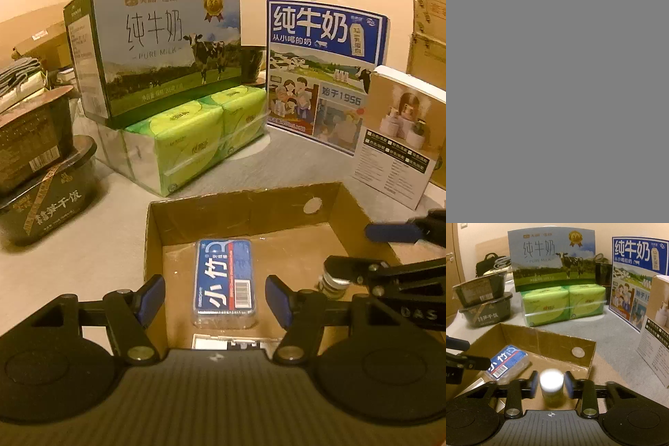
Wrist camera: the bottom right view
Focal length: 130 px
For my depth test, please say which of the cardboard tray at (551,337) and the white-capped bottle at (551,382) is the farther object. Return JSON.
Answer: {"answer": "cardboard tray"}
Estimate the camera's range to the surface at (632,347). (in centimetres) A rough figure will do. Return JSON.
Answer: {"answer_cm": 29}
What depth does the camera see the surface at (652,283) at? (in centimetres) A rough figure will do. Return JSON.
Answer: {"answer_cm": 19}
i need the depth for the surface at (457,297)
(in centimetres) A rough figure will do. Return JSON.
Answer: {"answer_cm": 35}
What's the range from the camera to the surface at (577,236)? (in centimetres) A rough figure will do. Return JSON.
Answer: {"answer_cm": 32}
